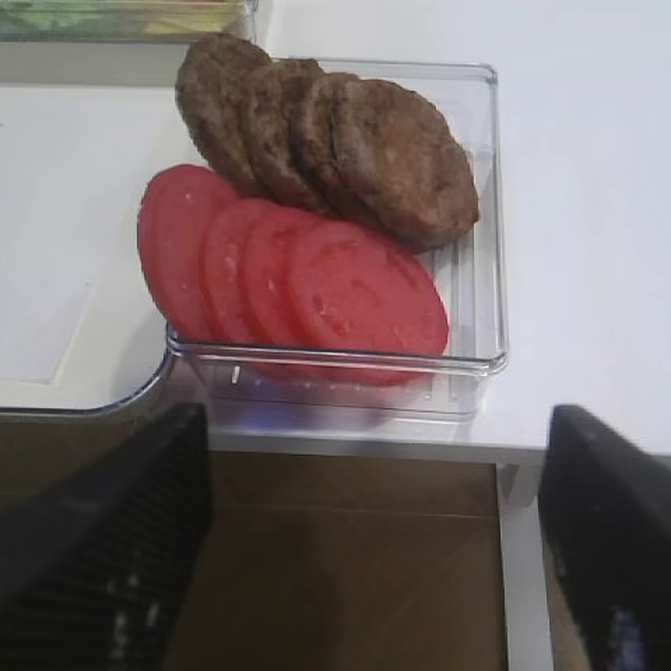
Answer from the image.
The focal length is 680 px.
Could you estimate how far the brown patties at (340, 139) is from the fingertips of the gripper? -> 0.210m.
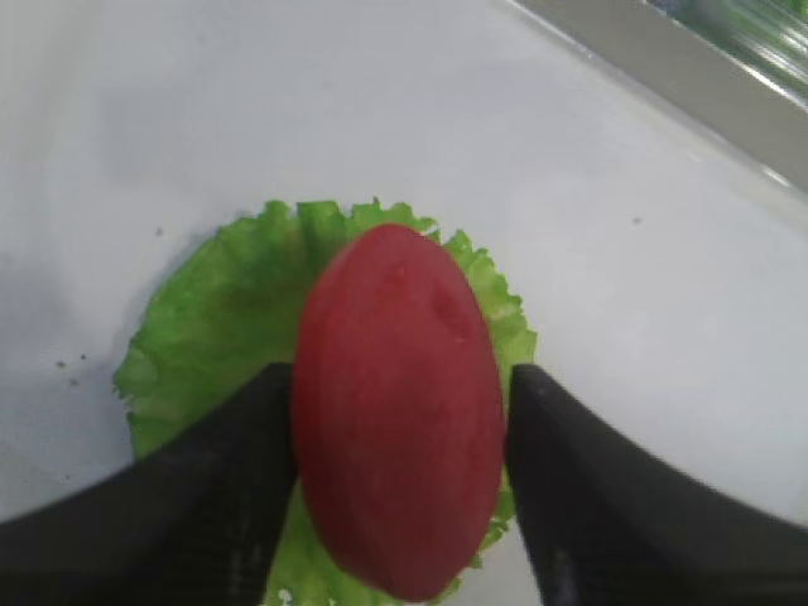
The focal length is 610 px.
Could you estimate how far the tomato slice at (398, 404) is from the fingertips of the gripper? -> 0.009m.
